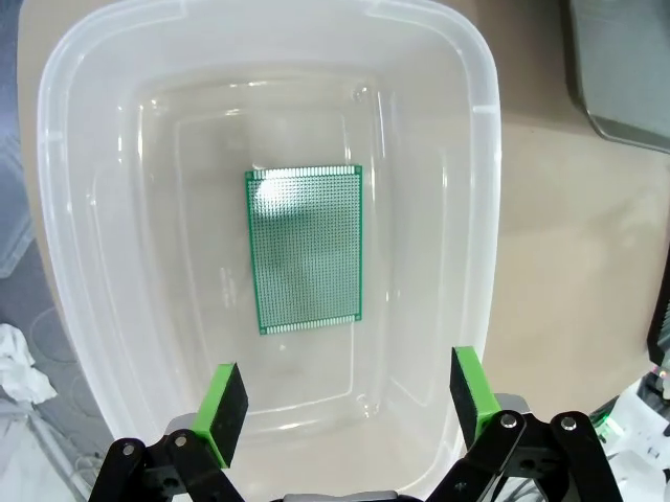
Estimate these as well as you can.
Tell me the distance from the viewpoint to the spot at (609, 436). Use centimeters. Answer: 71.2 centimeters
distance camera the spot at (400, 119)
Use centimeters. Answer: 25.1 centimeters
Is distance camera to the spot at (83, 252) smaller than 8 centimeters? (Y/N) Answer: N
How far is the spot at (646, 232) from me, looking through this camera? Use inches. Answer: 15.7 inches
